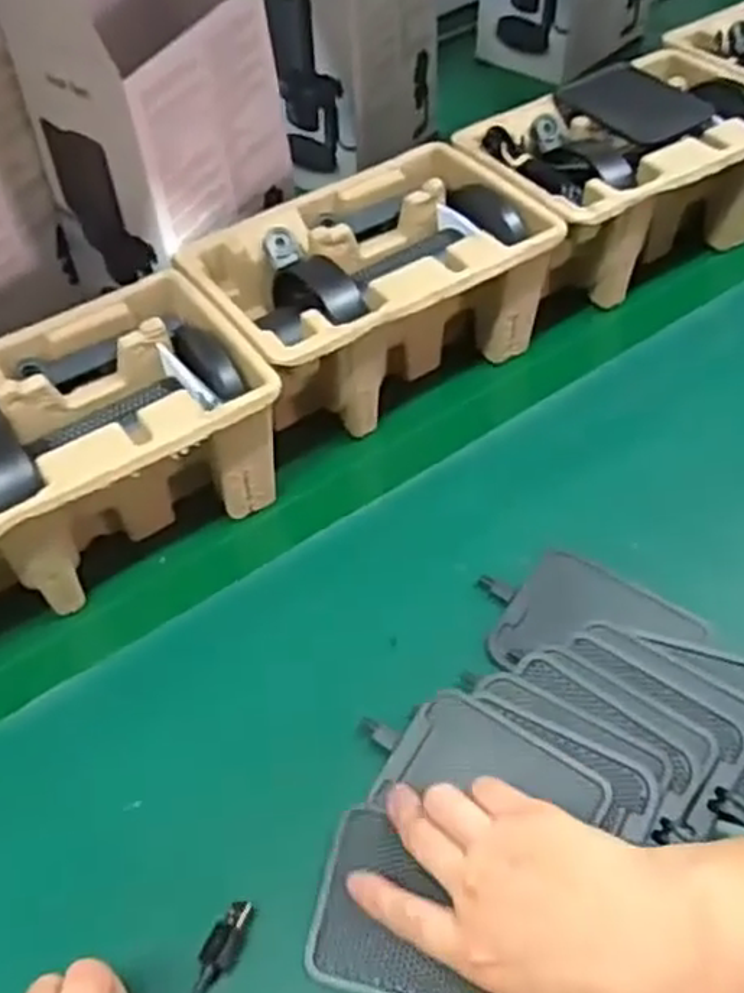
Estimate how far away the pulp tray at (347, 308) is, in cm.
64.0
